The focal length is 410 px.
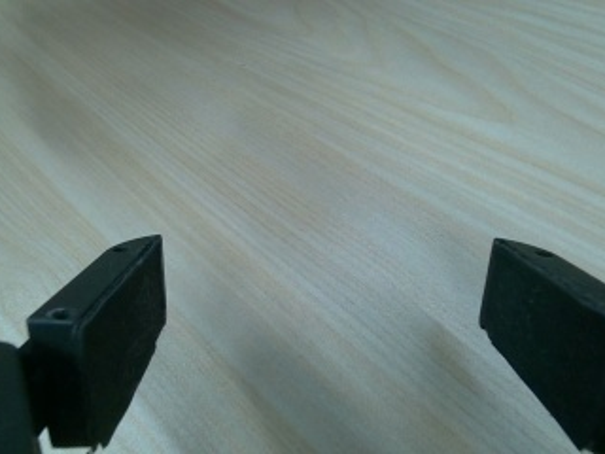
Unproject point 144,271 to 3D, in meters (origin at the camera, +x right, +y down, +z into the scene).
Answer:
(-0.031, 0.009, 0.080)

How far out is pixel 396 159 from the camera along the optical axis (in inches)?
5.91

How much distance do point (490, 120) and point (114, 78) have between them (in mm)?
160

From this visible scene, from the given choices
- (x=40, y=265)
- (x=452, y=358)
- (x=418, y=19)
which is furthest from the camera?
(x=418, y=19)

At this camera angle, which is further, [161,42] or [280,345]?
[161,42]

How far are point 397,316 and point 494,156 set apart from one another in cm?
7.0

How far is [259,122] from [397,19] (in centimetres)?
8.3

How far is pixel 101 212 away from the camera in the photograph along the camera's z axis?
0.485 feet

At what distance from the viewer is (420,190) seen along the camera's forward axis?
14.4 cm

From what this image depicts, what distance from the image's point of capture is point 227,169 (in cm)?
15.3

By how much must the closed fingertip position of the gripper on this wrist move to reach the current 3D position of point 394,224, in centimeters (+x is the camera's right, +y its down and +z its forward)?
(2.7, -0.7, 2.5)

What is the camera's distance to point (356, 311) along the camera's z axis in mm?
125

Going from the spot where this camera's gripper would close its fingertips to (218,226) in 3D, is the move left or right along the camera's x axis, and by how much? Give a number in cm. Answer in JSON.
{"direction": "left", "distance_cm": 3.3}

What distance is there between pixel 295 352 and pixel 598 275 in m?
0.09

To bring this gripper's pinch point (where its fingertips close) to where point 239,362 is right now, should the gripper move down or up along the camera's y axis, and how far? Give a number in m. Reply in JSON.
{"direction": "down", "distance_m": 0.033}

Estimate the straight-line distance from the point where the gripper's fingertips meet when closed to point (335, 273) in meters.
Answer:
0.02

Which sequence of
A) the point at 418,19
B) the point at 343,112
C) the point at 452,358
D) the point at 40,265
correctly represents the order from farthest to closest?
the point at 418,19 → the point at 343,112 → the point at 40,265 → the point at 452,358

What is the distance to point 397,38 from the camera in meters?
0.18

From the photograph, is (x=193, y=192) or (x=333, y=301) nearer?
(x=333, y=301)

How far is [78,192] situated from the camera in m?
0.15

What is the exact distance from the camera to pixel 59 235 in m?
0.14

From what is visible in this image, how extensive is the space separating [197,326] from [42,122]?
4.75 inches

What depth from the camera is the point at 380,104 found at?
0.536 feet

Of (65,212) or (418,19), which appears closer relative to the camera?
(65,212)

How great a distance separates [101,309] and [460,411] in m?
0.09

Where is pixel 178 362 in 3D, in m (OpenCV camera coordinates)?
(-0.037, 0.040, 0.121)

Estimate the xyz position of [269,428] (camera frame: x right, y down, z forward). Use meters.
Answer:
(-0.009, 0.055, 0.111)
